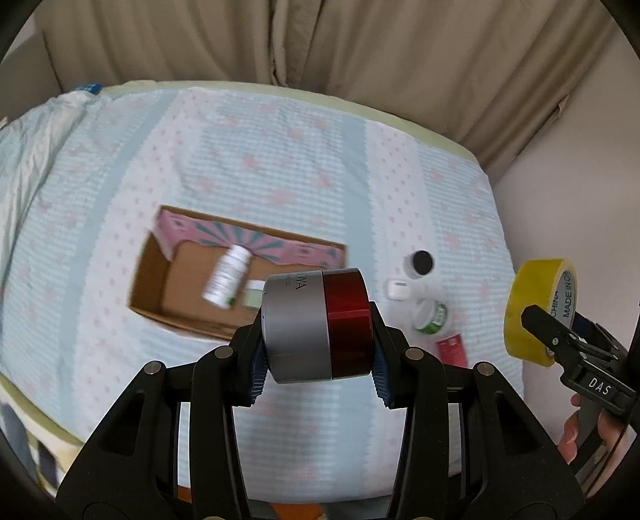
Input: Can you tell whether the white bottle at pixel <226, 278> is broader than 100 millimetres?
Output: No
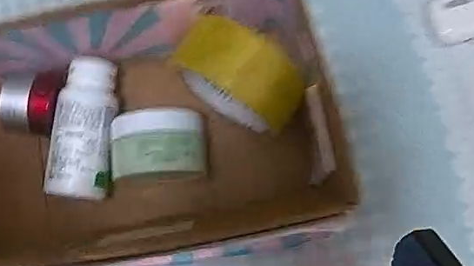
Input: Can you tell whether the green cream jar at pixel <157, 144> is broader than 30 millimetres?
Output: Yes
